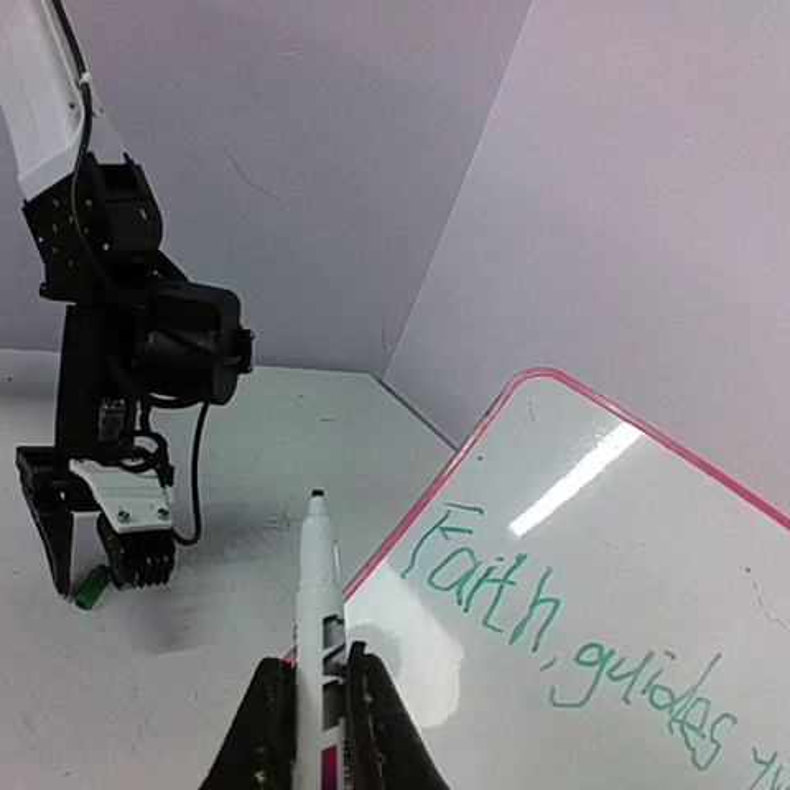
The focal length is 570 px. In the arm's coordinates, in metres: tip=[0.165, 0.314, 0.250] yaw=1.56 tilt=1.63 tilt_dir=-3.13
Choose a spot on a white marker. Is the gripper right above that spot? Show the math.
White marker: at (320, 596)
Going straight down, the gripper lands at: (329, 681)
Gap right in the image ~ -0.004 m
Gap up in the image ~ 0.017 m
Image right, in the arm's axes = (cos(yaw), sin(yaw)) = (cos(1.56), sin(1.56)) = (0.011, 1.000)
Image up, in the arm's axes = (-sin(yaw), cos(yaw)) = (-1.000, 0.011)
Move = gap right * image right + gap up * image up = -0.004 * (0.011, 1.000) + 0.017 * (-1.000, 0.011) = (-0.017, -0.004) m
Target = tip + move = (0.165, 0.314) + (-0.017, -0.004) = (0.148, 0.310) m
Distance to move = sqrt((-0.017)**2 + (-0.004)**2) = 0.017 m
Lined up (within 0.02 m)? 0.017 < 0.02, so yes
